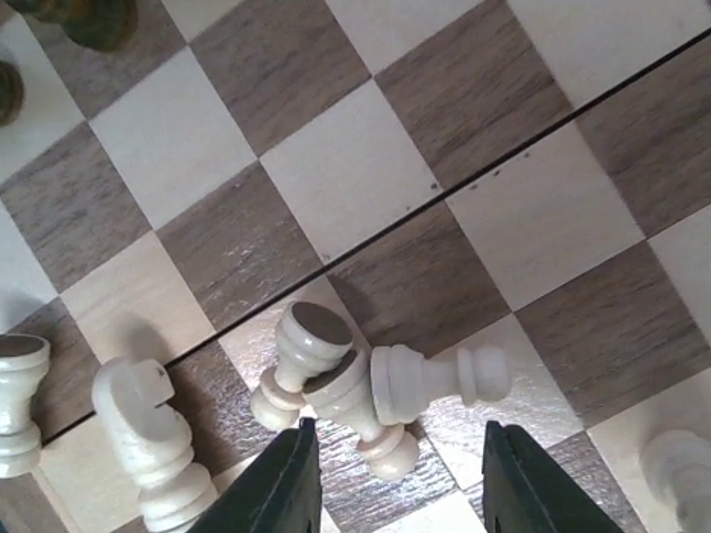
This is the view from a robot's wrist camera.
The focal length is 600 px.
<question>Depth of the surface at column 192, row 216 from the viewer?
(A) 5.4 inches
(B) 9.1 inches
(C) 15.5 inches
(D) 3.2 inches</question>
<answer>A</answer>
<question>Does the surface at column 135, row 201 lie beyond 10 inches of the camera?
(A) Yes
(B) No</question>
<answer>B</answer>
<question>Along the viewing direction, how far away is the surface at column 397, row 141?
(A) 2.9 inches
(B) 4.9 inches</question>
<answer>B</answer>
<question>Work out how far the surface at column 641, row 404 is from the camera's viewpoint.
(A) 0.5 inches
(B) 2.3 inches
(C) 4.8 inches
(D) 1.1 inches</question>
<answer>C</answer>
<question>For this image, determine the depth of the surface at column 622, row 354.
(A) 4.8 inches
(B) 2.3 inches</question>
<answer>A</answer>
